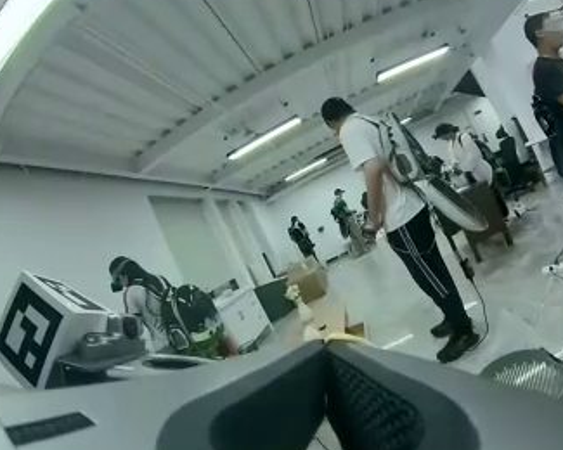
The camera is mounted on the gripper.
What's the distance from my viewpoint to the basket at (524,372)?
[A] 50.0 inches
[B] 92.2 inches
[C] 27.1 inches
[C]
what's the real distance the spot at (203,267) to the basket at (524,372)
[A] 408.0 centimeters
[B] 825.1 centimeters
[A]
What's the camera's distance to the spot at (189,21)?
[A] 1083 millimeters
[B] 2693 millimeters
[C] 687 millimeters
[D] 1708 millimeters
[D]
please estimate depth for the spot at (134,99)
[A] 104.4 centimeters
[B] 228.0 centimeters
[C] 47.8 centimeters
[B]
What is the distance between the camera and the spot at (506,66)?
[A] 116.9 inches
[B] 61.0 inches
[A]
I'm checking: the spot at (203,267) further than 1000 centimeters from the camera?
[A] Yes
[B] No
[B]
